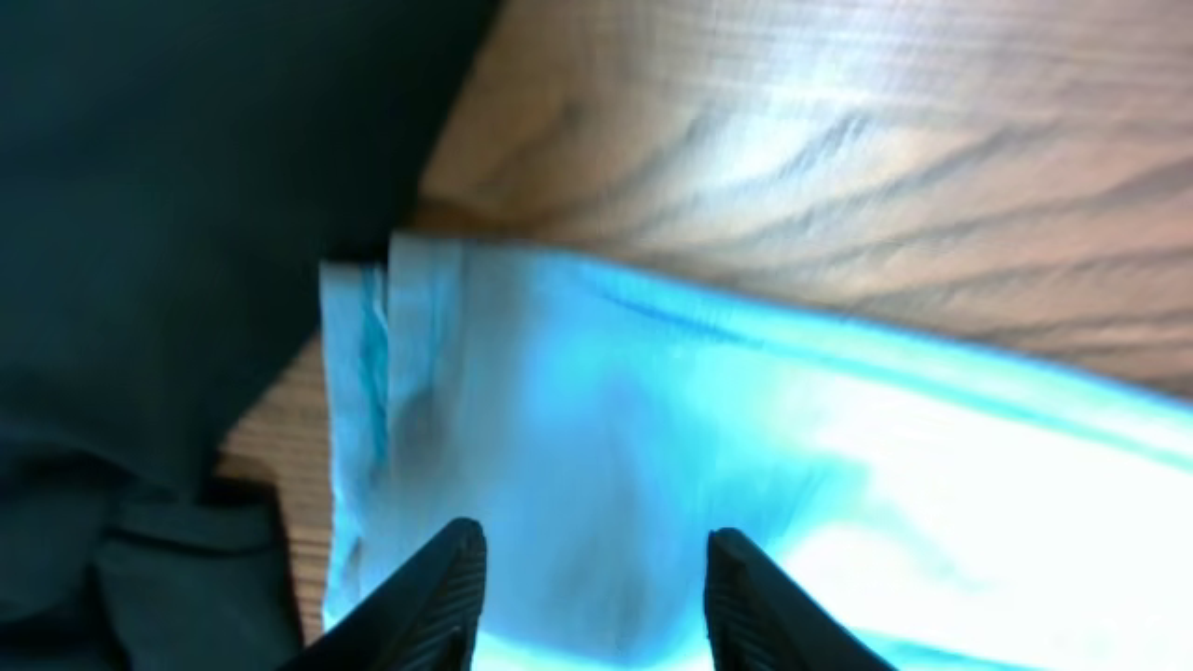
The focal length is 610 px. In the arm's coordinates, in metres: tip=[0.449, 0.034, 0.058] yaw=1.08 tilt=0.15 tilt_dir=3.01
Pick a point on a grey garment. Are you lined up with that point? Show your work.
Grey garment: pixel (610, 409)
Where the gripper would land: (604, 411)
Gap right in the picture ≈ 0.002 m
Gap up in the picture ≈ 0.001 m
Picture right, in the arm's axes = (cos(yaw), sin(yaw)) = (cos(1.08), sin(1.08)) = (0.471, 0.882)
Picture up, in the arm's axes = (-sin(yaw), cos(yaw)) = (-0.882, 0.471)
Move = gap right × picture right + gap up × picture up = 0.002 × (0.471, 0.882) + 0.001 × (-0.882, 0.471) = (0.000, 0.002) m
Goal = tip + move = (0.449, 0.034) + (0.000, 0.002) = (0.449, 0.036) m
Length of the move = √(0.000² + 0.002²) = 0.002 m
Lined up (within 0.02 m)? 0.002 < 0.02, so yes
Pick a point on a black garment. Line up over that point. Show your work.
Black garment: pixel (220, 123)
Where the gripper would land: (604, 411)
Gap right in the picture ≈ -0.080 m
Gap up in the picture ≈ 0.064 m
Picture right, in the arm's axes = (cos(yaw), sin(yaw)) = (cos(1.08), sin(1.08)) = (0.471, 0.882)
Picture up, in the arm's axes = (-sin(yaw), cos(yaw)) = (-0.882, 0.471)
Move = gap right × picture right + gap up × picture up = -0.080 × (0.471, 0.882) + 0.064 × (-0.882, 0.471) = (-0.094, -0.040) m
Goal = tip + move = (0.449, 0.034) + (-0.094, -0.040) = (0.355, -0.006) m
Length of the move = √((-0.094)² + (-0.040)²) = 0.102 m
Lined up already (within 0.02 m)? 0.102 ≥ 0.02, so no
